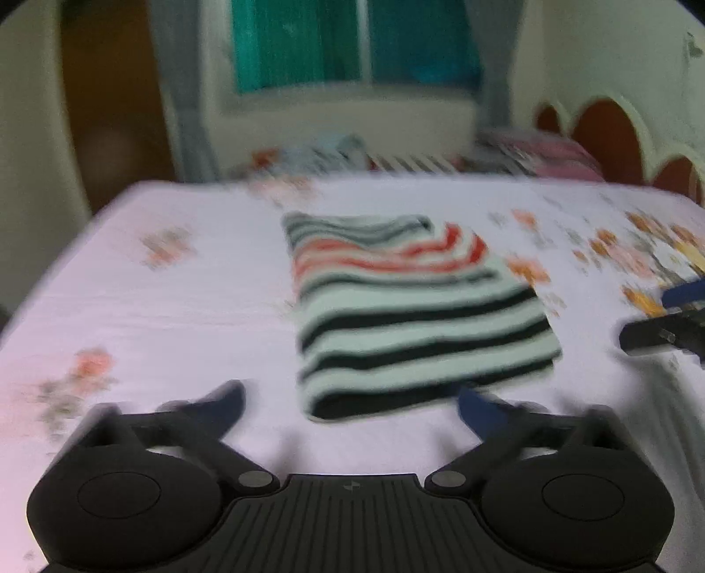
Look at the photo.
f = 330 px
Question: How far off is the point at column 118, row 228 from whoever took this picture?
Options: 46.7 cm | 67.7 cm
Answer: 46.7 cm

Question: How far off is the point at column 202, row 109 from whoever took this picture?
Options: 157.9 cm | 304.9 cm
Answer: 157.9 cm

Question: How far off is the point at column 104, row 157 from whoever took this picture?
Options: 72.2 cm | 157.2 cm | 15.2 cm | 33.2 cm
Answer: 157.2 cm

